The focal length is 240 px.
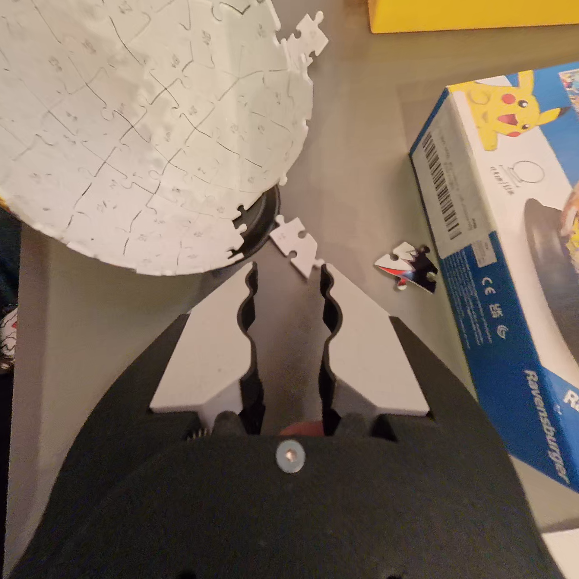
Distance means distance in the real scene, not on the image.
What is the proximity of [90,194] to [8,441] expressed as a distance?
16.1cm

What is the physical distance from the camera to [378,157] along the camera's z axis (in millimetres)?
174

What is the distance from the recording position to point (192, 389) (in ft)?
0.22

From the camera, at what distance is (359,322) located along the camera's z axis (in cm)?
9.0

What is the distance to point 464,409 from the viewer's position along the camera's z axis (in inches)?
2.46

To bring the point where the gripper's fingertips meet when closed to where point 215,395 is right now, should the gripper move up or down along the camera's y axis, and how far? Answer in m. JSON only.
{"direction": "down", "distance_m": 0.043}

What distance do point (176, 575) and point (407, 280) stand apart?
6.16 inches

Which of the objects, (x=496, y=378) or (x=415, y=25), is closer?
(x=496, y=378)

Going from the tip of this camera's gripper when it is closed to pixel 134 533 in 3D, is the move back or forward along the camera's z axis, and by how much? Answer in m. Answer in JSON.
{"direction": "back", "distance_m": 0.113}

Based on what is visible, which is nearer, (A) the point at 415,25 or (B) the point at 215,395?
(B) the point at 215,395

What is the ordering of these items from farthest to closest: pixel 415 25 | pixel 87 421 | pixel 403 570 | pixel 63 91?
pixel 415 25, pixel 63 91, pixel 87 421, pixel 403 570

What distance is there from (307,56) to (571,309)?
22.9 cm

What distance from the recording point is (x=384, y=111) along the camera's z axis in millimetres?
180

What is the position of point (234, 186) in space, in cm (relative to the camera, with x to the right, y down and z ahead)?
(-3.6, -6.7, 15.8)

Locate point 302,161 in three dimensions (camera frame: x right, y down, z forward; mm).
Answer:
(10, -92, 175)

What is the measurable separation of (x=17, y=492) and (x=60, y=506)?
0.547ft

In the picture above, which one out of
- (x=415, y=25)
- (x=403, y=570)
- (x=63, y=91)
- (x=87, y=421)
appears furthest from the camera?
(x=415, y=25)

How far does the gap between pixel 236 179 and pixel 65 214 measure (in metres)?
0.09

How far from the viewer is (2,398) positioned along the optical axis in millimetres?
153

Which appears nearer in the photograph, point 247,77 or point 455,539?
point 455,539

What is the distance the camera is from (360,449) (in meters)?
0.05

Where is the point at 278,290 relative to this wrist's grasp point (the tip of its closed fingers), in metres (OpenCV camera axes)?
(-0.008, 0.015, 0.006)

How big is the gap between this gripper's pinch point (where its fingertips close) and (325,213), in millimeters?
47

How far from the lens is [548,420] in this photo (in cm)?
10.1

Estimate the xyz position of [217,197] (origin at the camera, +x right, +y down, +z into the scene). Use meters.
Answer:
(-0.047, -0.060, 0.158)

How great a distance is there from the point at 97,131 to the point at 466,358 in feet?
0.79

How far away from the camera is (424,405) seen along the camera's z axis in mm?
63
